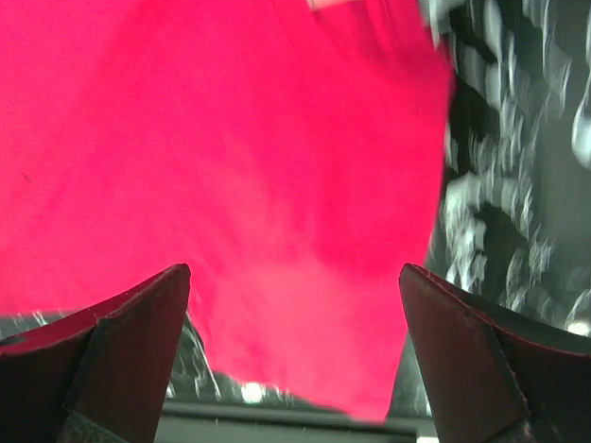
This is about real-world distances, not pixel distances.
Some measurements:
The vector from point <16, 187> to point <567, 243> has a length of 46.2 centimeters.
Comparing point <16, 187> with point <413, 57>, the object at greater depth is point <16, 187>.
The distance from the camera to point <212, 281> comes out to 33.4 centimeters.
The distance from point <413, 57> to point <416, 38> is 1.0 centimeters.
From the viewpoint of this photo, point <567, 243> is 24.2 centimeters away.
For point <11, 400> versus point <569, 87>, the deeper object is point <569, 87>.
Between point <212, 281> and point <569, 87>, the distance is 29.3 centimeters.
The distance from the camera to point <416, 38> is 21.5 centimeters.
